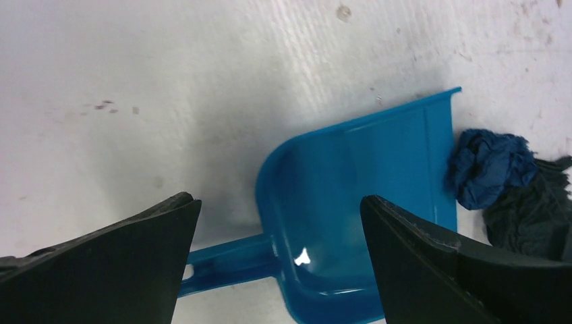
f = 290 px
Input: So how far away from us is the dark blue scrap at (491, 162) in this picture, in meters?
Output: 0.150 meters
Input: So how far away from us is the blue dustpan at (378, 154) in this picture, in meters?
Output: 0.162 meters
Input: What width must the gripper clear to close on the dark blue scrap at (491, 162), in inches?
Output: 1.7 inches
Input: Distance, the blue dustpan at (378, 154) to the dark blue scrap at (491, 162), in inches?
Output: 2.2 inches
